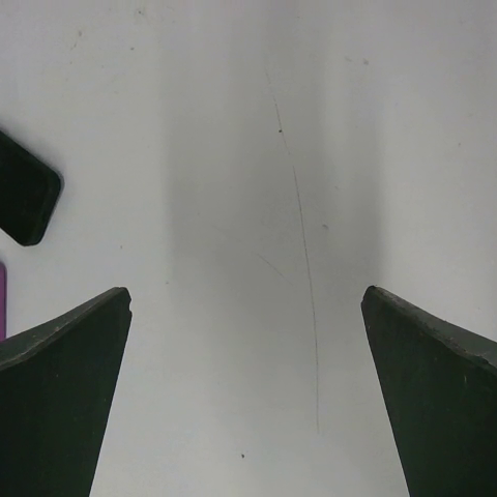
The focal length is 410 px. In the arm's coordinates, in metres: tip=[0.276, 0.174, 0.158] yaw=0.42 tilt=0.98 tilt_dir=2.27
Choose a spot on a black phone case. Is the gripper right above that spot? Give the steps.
Black phone case: pixel (15, 186)
Going straight down, the gripper lands at: (321, 273)
Offset right in the image ≈ -0.283 m
Offset up in the image ≈ 0.077 m
Image right, in the arm's axes = (cos(yaw), sin(yaw)) = (cos(0.42), sin(0.42)) = (0.913, 0.408)
Image up, in the arm's axes = (-sin(yaw), cos(yaw)) = (-0.408, 0.913)
Move = offset right * image right + offset up * image up = -0.283 * (0.913, 0.408) + 0.077 * (-0.408, 0.913) = (-0.290, -0.045) m
New position = tip + move = (0.276, 0.174) + (-0.290, -0.045) = (-0.014, 0.129) m
Length of the move = sqrt((-0.290)^2 + (-0.045)^2) = 0.293 m
Lined up (within 0.02 m)? 0.293 >= 0.02, so no
